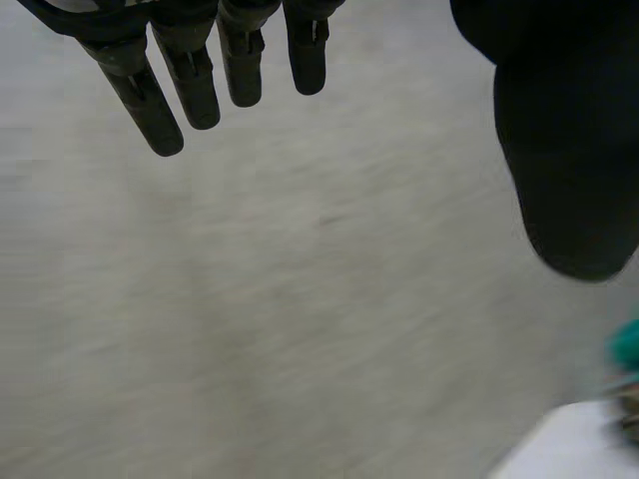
Q: I need to know if the spot at (239, 213) is closer than 39 centimeters to the camera. Return a boolean.
A: false
Q: Give me the direct distance from the spot at (597, 404) to the spot at (359, 269). Give it in centimeters. No need to be exact. Digits only.
A: 55
Q: Quick check: how far is the spot at (375, 361) from the spot at (245, 267) (centimeters)? No need to be exact. Digits only.
A: 29
Q: How much distance lies between the spot at (147, 271) and the spot at (487, 196), point to point (centimeters)? No need to be exact. Digits only.
A: 81
Q: Who's closer to the camera, the spot at (147, 271) or the spot at (597, 404)?
A: spot at (147, 271)
Q: Give the depth of the spot at (487, 196) relative to the camera. Give it in centimeters. No need to be exact. Digits only.
A: 99
Q: The spot at (245, 267) is how far from the camera (centimeters)? No need to be exact. Digits only.
A: 67
Q: Compute the depth of the spot at (375, 361) in camera coordinates. Give it in centimeters. No need to be exact. Digits only.
A: 70
